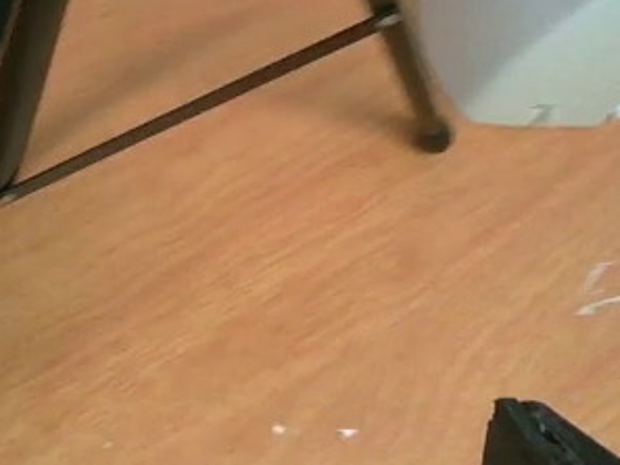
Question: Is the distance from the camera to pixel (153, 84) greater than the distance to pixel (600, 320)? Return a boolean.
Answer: False

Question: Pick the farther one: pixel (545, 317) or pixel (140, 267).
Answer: Comparing how far pixel (545, 317) and pixel (140, 267) are from the camera, the farther is pixel (545, 317).

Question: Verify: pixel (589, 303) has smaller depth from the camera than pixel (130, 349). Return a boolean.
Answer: False

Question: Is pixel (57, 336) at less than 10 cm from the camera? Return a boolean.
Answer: False

